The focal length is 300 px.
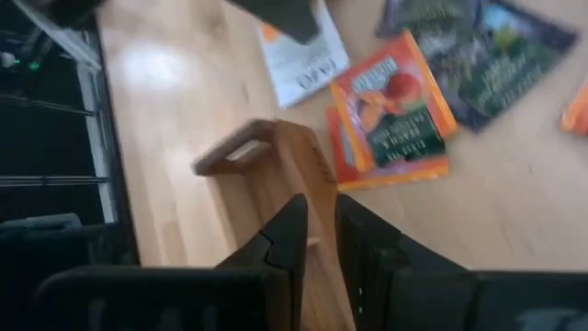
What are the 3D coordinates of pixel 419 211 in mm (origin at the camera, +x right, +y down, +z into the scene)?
(82, 29, 188)

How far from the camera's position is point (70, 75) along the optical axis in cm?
48.1

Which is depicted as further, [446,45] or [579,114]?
[446,45]

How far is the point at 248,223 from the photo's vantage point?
0.24 metres

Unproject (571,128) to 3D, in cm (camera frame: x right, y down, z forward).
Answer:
(14.2, -1.8, 14.8)

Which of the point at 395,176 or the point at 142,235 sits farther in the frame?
the point at 142,235

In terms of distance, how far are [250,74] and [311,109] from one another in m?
0.08

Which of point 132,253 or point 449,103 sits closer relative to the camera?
point 449,103

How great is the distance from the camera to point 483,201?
0.17 meters

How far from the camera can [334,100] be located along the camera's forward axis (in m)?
0.22

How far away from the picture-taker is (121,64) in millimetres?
405

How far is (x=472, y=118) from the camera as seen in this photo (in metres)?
0.17

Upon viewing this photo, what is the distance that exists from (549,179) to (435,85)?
79 mm

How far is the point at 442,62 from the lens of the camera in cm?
18.1

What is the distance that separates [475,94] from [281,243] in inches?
6.33

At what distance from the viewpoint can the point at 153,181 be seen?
1.164 ft

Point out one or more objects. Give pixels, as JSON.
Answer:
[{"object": "tray", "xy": [275, 151]}]
